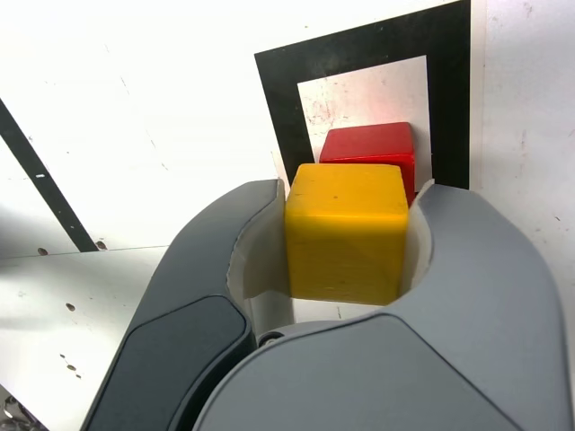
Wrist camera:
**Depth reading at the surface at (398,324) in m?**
roughly 0.061 m

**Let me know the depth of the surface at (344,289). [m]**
roughly 0.118 m

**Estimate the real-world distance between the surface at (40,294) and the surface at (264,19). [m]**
roughly 0.325 m

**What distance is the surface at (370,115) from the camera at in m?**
roughly 0.177 m

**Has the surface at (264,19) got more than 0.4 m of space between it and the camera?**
no

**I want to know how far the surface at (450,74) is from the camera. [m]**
roughly 0.160 m

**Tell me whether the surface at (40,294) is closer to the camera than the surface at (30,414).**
yes

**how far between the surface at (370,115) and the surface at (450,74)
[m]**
roughly 0.040 m

